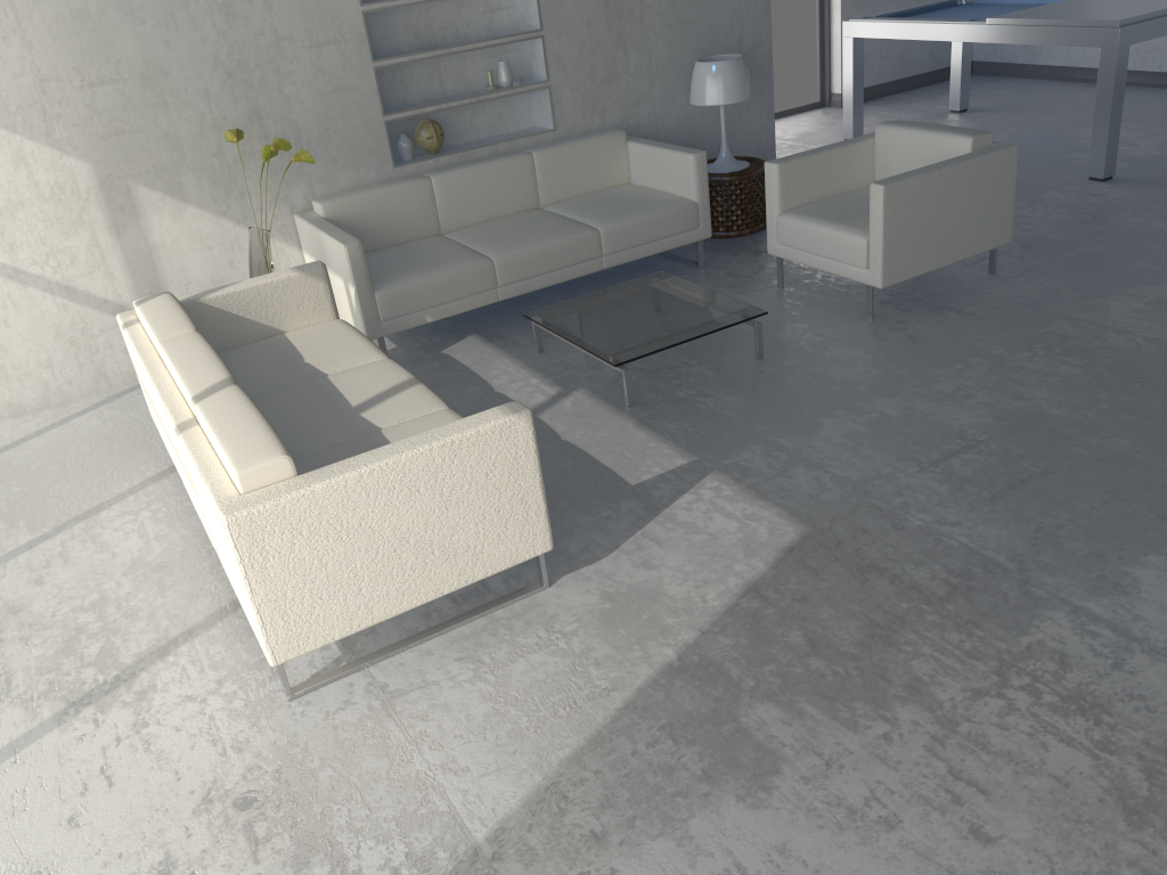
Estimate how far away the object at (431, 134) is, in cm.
521.4
